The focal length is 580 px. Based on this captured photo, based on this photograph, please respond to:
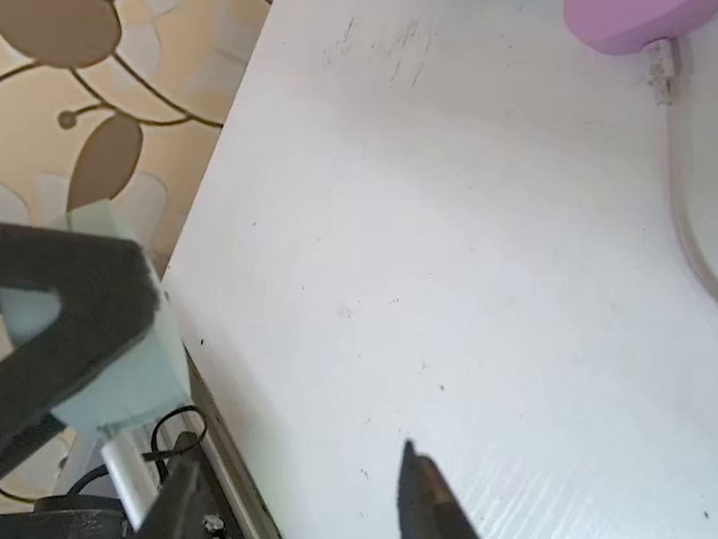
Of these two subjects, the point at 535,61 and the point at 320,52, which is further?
the point at 320,52

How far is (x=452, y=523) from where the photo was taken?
0.087m

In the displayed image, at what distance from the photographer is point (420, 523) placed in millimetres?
90

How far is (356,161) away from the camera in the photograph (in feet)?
1.239

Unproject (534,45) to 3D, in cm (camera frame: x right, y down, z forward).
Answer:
(8.8, -10.7, 29.2)

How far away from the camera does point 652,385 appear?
9.21 inches

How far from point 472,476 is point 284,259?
19.2 centimetres

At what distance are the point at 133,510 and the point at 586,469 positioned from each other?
0.178m

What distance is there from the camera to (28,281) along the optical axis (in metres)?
0.098

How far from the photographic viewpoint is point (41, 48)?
1.557 ft

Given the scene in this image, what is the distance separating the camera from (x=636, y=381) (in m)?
0.238

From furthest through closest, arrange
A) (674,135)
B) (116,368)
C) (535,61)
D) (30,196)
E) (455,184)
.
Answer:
(30,196)
(455,184)
(535,61)
(674,135)
(116,368)

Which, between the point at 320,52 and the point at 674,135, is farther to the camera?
the point at 320,52

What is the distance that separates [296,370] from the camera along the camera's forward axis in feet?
1.269

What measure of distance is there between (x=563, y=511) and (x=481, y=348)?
2.65 inches

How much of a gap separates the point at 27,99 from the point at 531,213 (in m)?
0.451

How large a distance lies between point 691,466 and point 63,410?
205mm

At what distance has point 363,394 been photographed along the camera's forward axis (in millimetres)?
339

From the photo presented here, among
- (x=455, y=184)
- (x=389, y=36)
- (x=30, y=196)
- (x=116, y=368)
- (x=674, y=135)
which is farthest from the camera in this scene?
(x=30, y=196)

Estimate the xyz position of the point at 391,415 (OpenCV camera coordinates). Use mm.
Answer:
(15, 68, 322)

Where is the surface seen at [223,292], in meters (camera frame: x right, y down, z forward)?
(-0.112, 0.015, 0.475)

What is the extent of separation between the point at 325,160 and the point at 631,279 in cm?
21.8
